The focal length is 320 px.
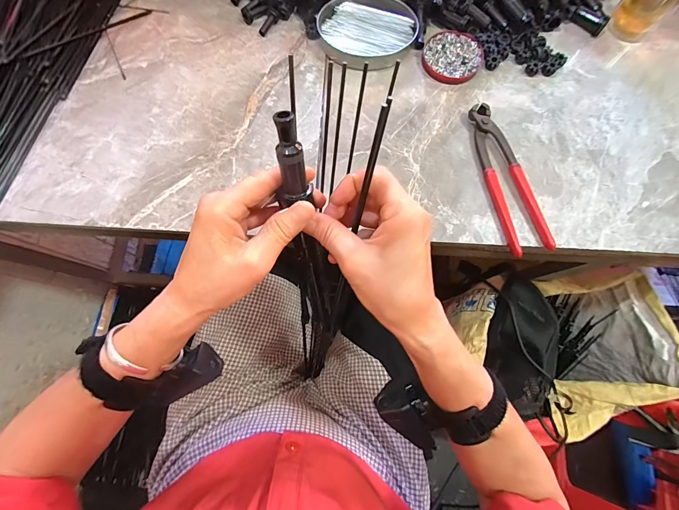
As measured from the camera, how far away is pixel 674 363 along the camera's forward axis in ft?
1.795

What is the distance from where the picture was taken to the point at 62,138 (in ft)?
1.331

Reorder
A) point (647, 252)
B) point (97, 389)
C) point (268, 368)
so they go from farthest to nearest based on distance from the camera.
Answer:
point (268, 368) > point (647, 252) > point (97, 389)

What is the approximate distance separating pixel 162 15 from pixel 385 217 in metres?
0.499

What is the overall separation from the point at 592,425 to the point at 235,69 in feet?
2.700

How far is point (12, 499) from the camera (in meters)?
0.219

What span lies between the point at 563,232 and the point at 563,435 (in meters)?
0.387

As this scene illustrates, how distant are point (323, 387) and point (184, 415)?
198 mm

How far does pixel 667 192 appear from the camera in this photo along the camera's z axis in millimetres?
412

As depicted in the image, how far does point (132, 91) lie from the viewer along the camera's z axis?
430mm

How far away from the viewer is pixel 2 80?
39.2 centimetres

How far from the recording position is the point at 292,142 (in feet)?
0.692

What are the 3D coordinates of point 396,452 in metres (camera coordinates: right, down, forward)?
(0.074, 0.260, 0.434)

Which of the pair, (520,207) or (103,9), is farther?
(103,9)

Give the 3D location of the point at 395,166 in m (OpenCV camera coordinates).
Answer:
(0.070, -0.113, 0.414)

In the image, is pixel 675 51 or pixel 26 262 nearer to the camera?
pixel 675 51

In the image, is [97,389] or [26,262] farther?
[26,262]

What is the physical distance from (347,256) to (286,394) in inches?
13.04

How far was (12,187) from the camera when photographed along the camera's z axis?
0.389 m

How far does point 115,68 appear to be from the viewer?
438 millimetres

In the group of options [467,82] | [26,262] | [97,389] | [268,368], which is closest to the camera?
[97,389]

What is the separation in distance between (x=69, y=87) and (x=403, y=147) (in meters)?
0.455

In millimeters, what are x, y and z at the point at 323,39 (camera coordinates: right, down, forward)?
(-23, -304, 454)
